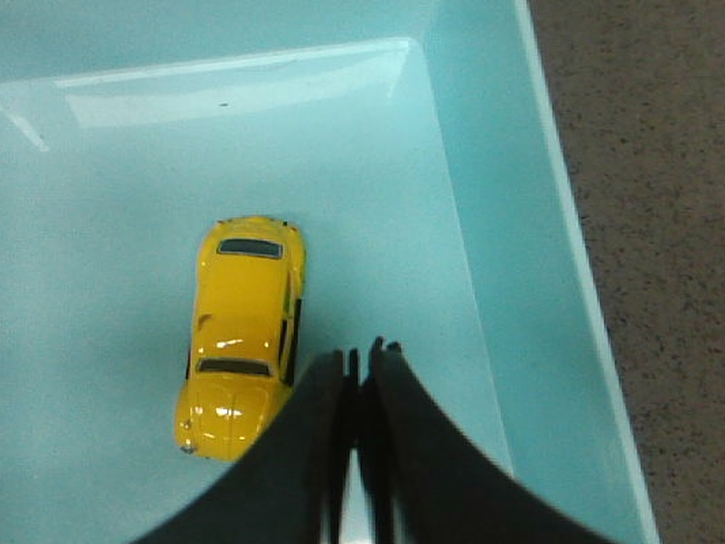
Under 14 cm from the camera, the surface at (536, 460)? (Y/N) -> N.
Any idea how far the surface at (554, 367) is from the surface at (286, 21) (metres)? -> It comes to 0.192 m.
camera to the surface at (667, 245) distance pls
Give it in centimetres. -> 33.3 cm from the camera.
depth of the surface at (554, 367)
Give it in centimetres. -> 24.7 cm or so.
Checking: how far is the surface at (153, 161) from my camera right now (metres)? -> Depth: 0.314 m.
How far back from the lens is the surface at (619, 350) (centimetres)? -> Somewhere near 32.0 cm.
